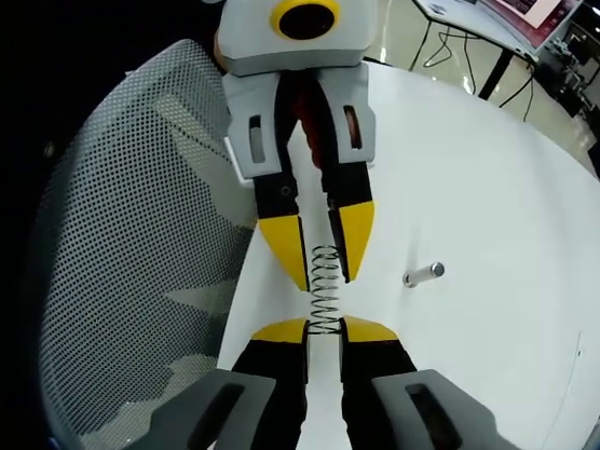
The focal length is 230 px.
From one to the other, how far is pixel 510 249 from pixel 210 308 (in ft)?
1.203

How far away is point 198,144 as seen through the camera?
7.35 inches

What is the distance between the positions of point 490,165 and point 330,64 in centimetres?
29.8

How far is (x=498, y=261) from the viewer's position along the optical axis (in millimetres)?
194

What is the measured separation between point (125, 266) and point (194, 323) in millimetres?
97

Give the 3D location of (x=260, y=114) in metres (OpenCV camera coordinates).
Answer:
(-0.021, -0.057, 0.109)

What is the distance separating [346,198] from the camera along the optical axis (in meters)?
0.121

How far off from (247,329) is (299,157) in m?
0.197

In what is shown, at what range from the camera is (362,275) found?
0.206 meters

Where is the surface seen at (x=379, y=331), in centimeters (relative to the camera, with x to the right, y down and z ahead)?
(3.3, 4.6, 8.6)

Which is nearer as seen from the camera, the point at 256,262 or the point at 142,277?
the point at 142,277

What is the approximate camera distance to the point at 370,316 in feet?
0.627

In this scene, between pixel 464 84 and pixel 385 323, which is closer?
pixel 385 323

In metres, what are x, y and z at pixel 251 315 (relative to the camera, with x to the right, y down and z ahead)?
(-0.046, 0.085, 0.201)

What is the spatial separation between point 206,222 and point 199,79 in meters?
0.136

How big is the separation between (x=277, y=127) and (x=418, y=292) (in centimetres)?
19.0

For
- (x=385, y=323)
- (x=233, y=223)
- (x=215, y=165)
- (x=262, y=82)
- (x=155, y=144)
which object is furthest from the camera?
(x=233, y=223)

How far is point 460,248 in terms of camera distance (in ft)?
0.674

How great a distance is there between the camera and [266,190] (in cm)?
11.8

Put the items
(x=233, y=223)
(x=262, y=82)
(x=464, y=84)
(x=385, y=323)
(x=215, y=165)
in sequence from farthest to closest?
(x=464, y=84) → (x=233, y=223) → (x=215, y=165) → (x=385, y=323) → (x=262, y=82)

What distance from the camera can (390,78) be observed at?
31.5 cm

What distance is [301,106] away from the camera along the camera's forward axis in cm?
13.6

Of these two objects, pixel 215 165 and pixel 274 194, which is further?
pixel 215 165
